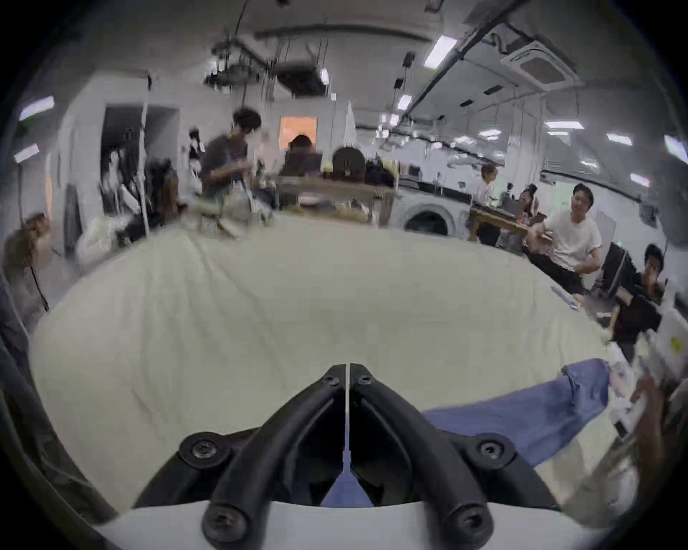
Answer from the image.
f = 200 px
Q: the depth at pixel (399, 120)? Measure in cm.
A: 576 centimeters
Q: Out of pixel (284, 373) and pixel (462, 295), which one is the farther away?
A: pixel (462, 295)
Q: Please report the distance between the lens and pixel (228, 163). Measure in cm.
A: 120 centimeters
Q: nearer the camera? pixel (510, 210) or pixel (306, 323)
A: pixel (306, 323)
